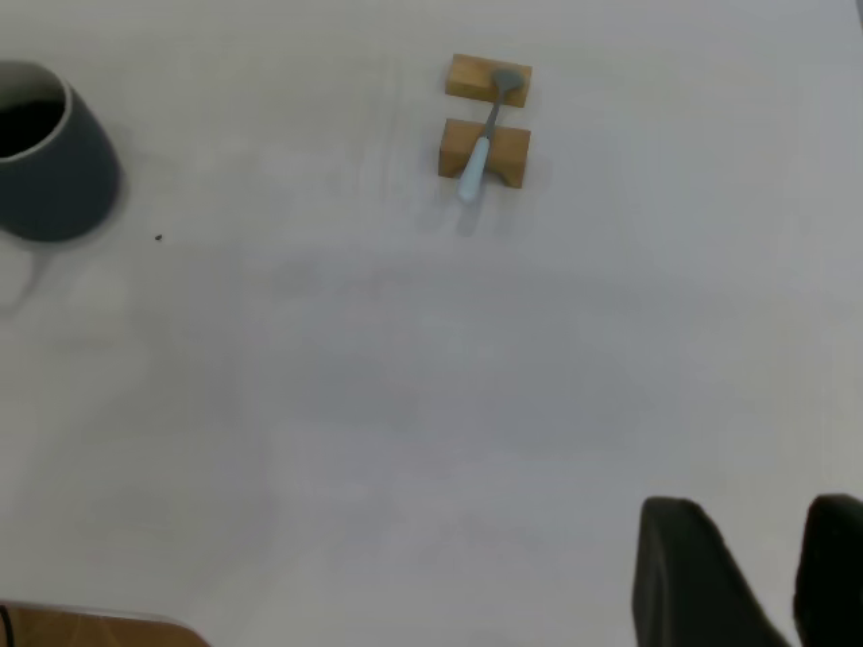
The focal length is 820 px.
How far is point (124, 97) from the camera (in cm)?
63.2
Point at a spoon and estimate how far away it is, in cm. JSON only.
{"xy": [475, 167], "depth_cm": 57.1}
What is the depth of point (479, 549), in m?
0.474
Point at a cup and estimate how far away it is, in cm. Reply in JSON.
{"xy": [54, 177], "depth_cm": 51.6}
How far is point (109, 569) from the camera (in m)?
0.461
